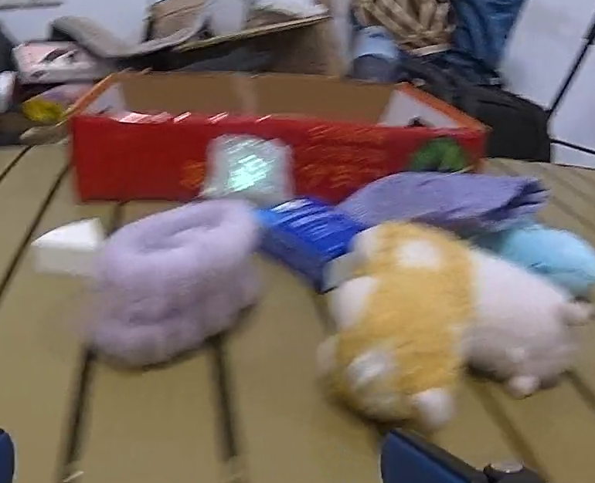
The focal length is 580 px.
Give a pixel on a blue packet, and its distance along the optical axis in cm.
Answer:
(301, 231), 34.5 cm

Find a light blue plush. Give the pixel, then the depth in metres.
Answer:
(547, 253), 0.334 metres

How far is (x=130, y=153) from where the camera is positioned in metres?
0.42

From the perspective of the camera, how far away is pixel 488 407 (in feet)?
0.80

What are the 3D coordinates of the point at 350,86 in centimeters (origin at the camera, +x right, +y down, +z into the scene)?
(6.5, -18.0, 65.7)

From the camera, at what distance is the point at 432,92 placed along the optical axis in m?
0.71

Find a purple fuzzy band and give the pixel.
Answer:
(169,282)

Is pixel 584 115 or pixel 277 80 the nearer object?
pixel 277 80

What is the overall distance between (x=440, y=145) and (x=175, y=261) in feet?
0.95

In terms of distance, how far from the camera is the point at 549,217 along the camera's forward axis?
0.51 meters

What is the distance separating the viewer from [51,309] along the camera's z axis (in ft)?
0.94

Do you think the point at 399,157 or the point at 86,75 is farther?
the point at 86,75

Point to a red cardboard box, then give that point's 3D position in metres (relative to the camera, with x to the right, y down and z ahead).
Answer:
(346,157), at (0.039, -0.066, 0.445)

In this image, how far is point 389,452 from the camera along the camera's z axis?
13.0cm

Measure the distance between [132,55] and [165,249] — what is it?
0.54 meters

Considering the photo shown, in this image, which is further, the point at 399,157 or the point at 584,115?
the point at 584,115

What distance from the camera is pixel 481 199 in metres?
0.34

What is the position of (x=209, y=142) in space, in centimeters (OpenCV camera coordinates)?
(-6.5, -7.5, 42.5)

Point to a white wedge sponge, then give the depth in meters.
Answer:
(67, 247), 0.317 meters

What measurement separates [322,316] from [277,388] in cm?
6.9

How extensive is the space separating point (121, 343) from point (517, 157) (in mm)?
835

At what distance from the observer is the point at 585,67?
4.315ft
